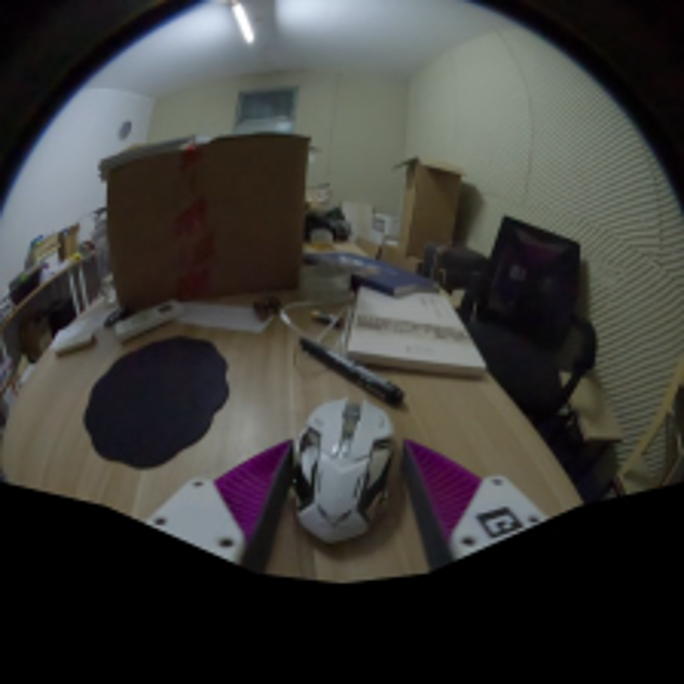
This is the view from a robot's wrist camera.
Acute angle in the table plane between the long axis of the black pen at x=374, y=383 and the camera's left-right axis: 42°
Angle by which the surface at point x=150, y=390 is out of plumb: 90°
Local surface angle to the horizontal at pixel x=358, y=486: 35°
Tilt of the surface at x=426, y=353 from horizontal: 1°
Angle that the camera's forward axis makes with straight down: 59°
